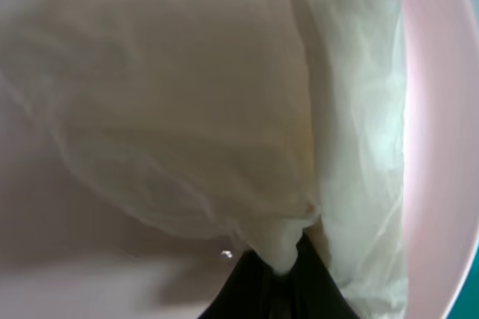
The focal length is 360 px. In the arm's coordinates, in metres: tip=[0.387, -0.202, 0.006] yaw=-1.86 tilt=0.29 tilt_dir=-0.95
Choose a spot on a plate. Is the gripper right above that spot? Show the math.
Plate: at (41, 254)
Where the gripper would land: (272, 228)
Gap right in the picture ≈ -0.062 m
Gap up in the picture ≈ -0.002 m
Picture right, in the arm's axes = (cos(yaw), sin(yaw)) = (cos(-1.86), sin(-1.86)) = (-0.285, -0.958)
Picture up, in the arm's axes = (-sin(yaw), cos(yaw)) = (0.958, -0.285)
Move = gap right · picture right + gap up · picture up = -0.062 · (-0.285, -0.958) + (-0.002) · (0.958, -0.285) = (0.016, 0.060) m
New position = tip + move = (0.387, -0.202) + (0.016, 0.060) = (0.403, -0.142) m
Length of the move = √(0.016² + 0.060²) = 0.062 m
Lined up (within 0.02 m)? 0.062 ≥ 0.02, so no
